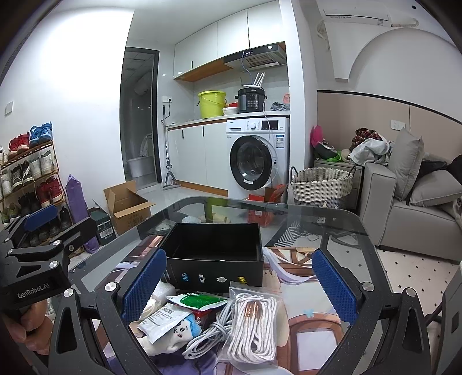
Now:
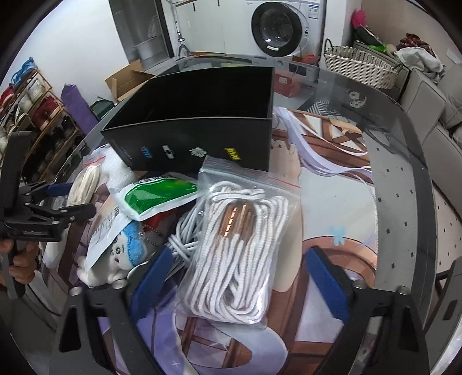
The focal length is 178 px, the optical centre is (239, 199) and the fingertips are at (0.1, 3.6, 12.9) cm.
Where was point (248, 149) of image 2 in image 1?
[251, 276]
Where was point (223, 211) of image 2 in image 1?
[245, 305]
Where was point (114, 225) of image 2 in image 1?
[174, 316]
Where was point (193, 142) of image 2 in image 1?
[219, 273]
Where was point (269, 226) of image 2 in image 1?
[269, 310]
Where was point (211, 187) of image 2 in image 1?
[237, 295]
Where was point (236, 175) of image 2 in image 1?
[248, 289]
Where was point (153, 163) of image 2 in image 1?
[187, 284]
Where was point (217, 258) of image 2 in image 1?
[245, 327]
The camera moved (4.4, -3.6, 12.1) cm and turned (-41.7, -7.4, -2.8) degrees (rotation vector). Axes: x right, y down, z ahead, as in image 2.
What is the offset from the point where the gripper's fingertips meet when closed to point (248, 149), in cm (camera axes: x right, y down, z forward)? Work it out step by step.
Match in image 1: (251, 276)
Lens distortion: small
Without the rotation = (251, 276) rotated by (41.7, 7.4, 2.8) degrees = (274, 141)
Disparity in x = 274 - 248 = 26 px
Pixels from centre = 274 - 239 = 35 px
Depth = (focal length * move right - pixels from centre * move ahead) / disparity = (178 * 4.4 - 35 * 12.1) / 26 = (783.2 - 423.5) / 26 = 359.7 / 26 = 13.8 cm
Right of the camera ~ 0.7 cm
Down from the camera ~ -4.1 cm
Offset = (right, down, depth) - fingertips = (0.7, -4.1, 13.8) - (0.1, 3.6, 12.9) = (0.6, -7.7, 0.9) cm
If I closed now, would that point be between the fingertips? no
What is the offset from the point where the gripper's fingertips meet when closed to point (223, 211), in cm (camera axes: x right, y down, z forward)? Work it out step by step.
Match in image 1: (245, 305)
Lens distortion: too large to triangulate
Depth by eye ~ 11.4 cm
Right of the camera = (x - centre x) * depth / focal length = (223 - 239) * 11.4 / 178 = -1.0 cm
Down from the camera = (y - centre y) * depth / focal length = (211 - 199) * 11.4 / 178 = 0.8 cm
Offset = (right, down, depth) - fingertips = (-1.0, 0.8, 11.4) - (0.1, 3.6, 12.9) = (-1.1, -2.8, -1.5) cm
If I closed now, would that point be between the fingertips? no
